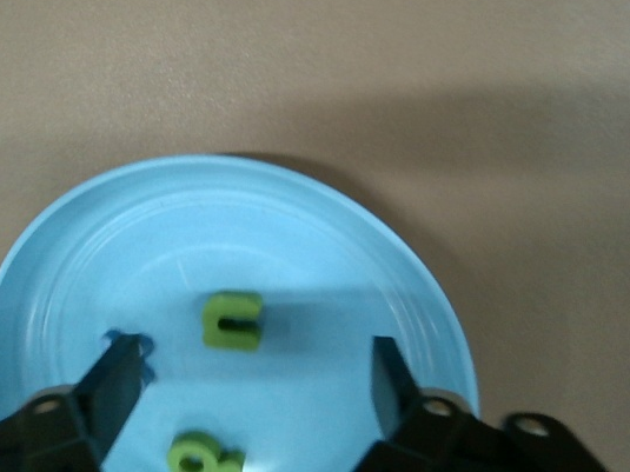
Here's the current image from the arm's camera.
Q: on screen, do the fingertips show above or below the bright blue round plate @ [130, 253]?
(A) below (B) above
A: (A)
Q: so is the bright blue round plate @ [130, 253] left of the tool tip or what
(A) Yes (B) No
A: (A)
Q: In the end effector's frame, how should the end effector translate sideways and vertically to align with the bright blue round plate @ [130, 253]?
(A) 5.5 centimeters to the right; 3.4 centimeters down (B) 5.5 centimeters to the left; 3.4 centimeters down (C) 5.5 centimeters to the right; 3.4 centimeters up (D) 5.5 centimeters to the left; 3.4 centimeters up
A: (D)
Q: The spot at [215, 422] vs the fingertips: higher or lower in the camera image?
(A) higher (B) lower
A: (B)
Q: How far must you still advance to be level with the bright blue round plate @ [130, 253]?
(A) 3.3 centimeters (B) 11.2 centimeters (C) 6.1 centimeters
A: (A)
